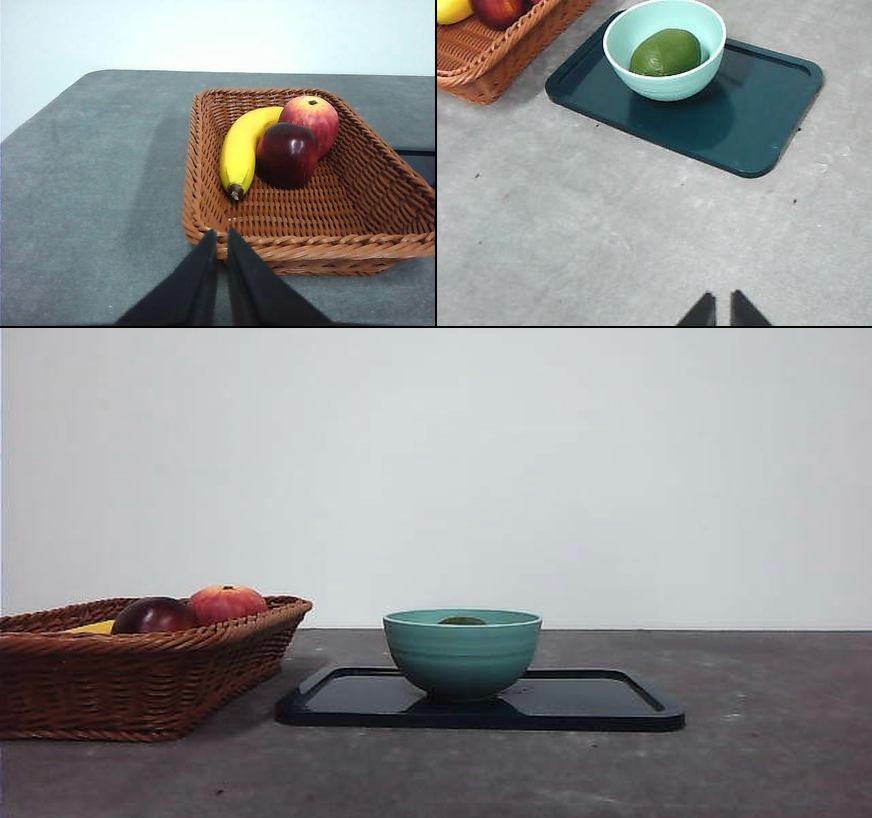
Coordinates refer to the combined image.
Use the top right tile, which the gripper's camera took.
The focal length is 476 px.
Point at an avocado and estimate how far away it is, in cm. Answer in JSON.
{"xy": [667, 52], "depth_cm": 45.4}
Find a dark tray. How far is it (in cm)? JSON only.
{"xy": [744, 111], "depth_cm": 48.2}
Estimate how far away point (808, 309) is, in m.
0.366
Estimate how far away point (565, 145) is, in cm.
47.3
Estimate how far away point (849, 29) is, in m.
0.550
